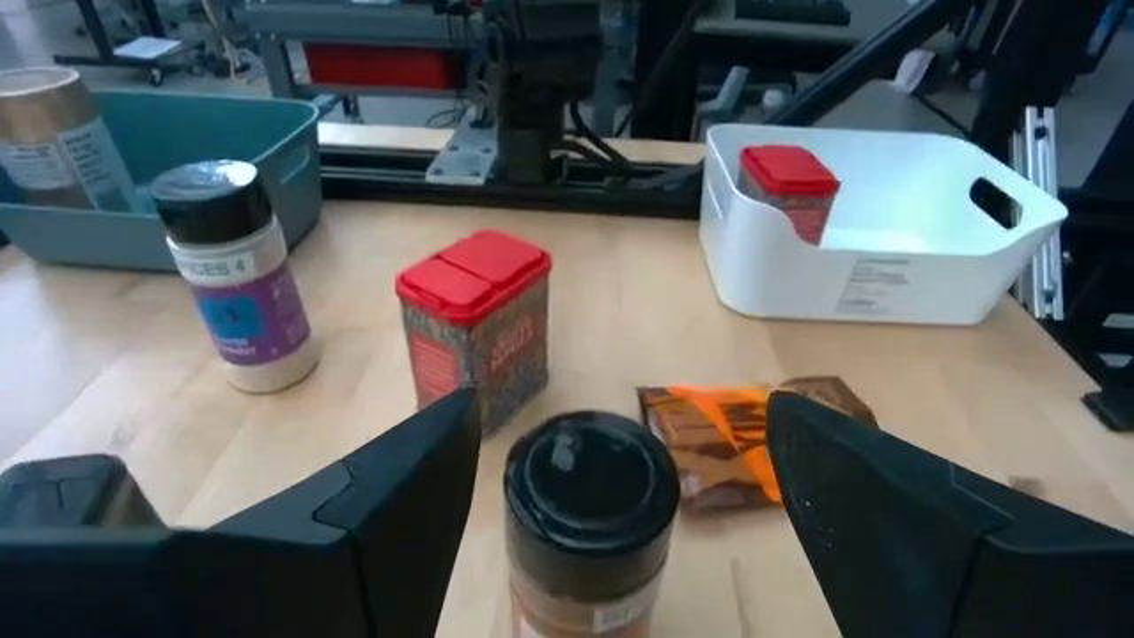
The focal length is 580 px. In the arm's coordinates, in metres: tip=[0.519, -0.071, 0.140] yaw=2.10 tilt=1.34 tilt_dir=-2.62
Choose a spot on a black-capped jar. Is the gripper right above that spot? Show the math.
Black-capped jar: pixel (589, 505)
Spot straight below the gripper: (610, 540)
Error right in the image ≈ -0.004 m
Error up in the image ≈ 0.008 m
Image right, in the arm's axes = (cos(yaw), sin(yaw)) = (cos(2.10), sin(2.10)) = (-0.505, 0.863)
Image up, in the arm's axes = (-sin(yaw), cos(yaw)) = (-0.863, -0.505)
Move = error right × image right + error up × image up = -0.004 × (-0.505, 0.863) + 0.008 × (-0.863, -0.505) = (-0.005, -0.007) m
New position = tip + move = (0.519, -0.071) + (-0.005, -0.007) = (0.514, -0.078) m
Distance to move = √((-0.005)² + (-0.007)²) = 0.009 m
Lined up (within 0.02 m)? 0.009 < 0.02, so yes
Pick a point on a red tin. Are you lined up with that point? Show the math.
Red tin: pixel (473, 328)
Spot straight below the gripper: (610, 540)
Error right in the image ≈ -0.050 m
Error up in the image ≈ 0.119 m
Image right, in the arm's axes = (cos(yaw), sin(yaw)) = (cos(2.10), sin(2.10)) = (-0.505, 0.863)
Image up, in the arm's axes = (-sin(yaw), cos(yaw)) = (-0.863, -0.505)
Move = error right × image right + error up × image up = -0.050 × (-0.505, 0.863) + 0.119 × (-0.863, -0.505) = (-0.077, -0.103) m
New position = tip + move = (0.519, -0.071) + (-0.077, -0.103) = (0.442, -0.174) m
Distance to move = √((-0.077)² + (-0.103)²) = 0.129 m
Lined up (within 0.02 m)? 0.129 ≥ 0.02, so no
